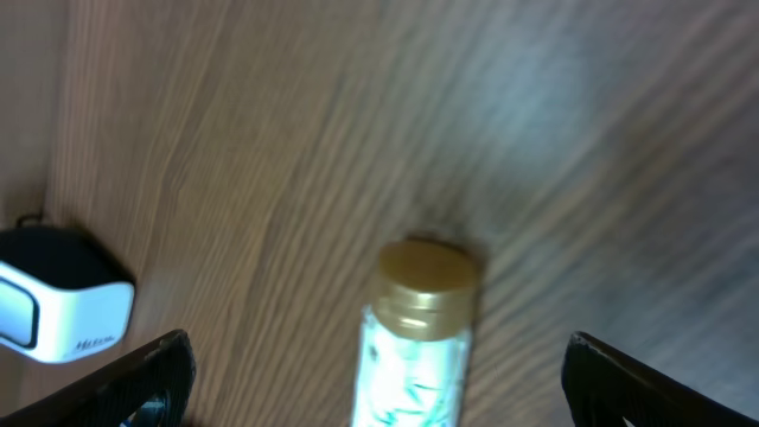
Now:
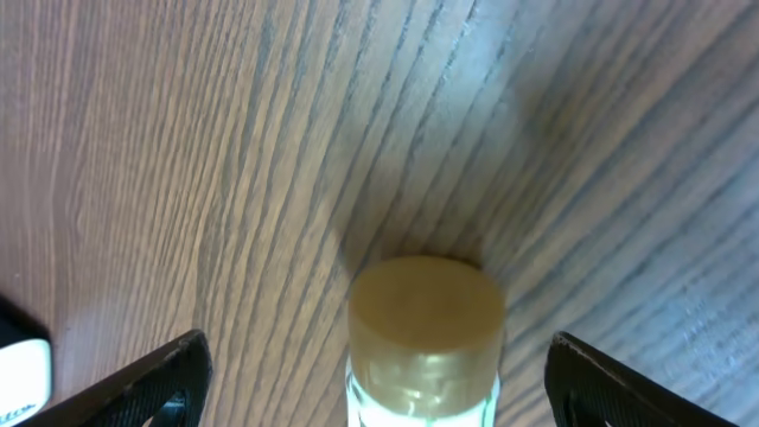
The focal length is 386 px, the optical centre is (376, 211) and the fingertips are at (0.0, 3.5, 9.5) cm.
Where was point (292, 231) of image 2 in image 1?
[338, 218]
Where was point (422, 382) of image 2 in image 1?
[414, 312]
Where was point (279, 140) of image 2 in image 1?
[339, 151]
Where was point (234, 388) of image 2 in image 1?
[275, 338]
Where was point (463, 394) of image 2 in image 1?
[438, 324]
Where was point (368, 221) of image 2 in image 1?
[394, 213]
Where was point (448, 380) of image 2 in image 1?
[430, 312]
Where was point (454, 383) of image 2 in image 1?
[433, 315]
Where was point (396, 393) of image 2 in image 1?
[397, 319]
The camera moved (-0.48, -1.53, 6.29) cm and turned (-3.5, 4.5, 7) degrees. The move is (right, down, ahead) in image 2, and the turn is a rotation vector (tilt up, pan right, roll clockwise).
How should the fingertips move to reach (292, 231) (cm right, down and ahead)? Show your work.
Same point in image 1: (338, 218)
Lens distortion: small
With the camera's turn undone = (338, 218) rotated by (3.5, -4.5, -7) degrees = (307, 201)
Shift in y = 201 - 231 = -30 px
Pixels from centre = 201 - 211 = -10 px
Depth = (focal length · move down - pixels from centre · move ahead) / shift = (386 · (-1.53) - (-10) · 6.29) / (-30) = (-590.58 - (-62.9)) / (-30) = -527.68 / (-30) = 17.6 cm
Right of the camera = (x - centre x) · depth / focal length = (292 - 376) · 17.6 / 386 = -3.8 cm
Down from the camera = (y - centre y) · depth / focal length = (231 - 211) · 17.6 / 386 = 0.9 cm
From the fingertips = (right, down, depth) - fingertips = (-3.8, 0.9, 17.6) - (0.0, 3.5, 9.5) = (-3.8, -2.6, 8.1) cm
Between the fingers? no
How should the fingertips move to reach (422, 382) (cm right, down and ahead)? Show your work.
Same point in image 1: (414, 312)
Lens distortion: small
With the camera's turn undone = (414, 312) rotated by (3.5, -4.5, -7) degrees = (394, 283)
Shift in y = 283 - 382 = -99 px
Pixels from centre = 283 - 211 = 72 px
Depth = (focal length · move down - pixels from centre · move ahead) / shift = (386 · (-1.53) - 72 · 6.29) / (-99) = (-590.58 - 452.88) / (-99) = -1043.46 / (-99) = 10.5 cm
Right of the camera = (x - centre x) · depth / focal length = (422 - 376) · 10.5 / 386 = 1.3 cm
Down from the camera = (y - centre y) · depth / focal length = (382 - 211) · 10.5 / 386 = 4.7 cm
From the fingertips = (right, down, depth) - fingertips = (1.3, 4.7, 10.5) - (0.0, 3.5, 9.5) = (1.3, 1.2, 1.0) cm
Between the fingers? maybe
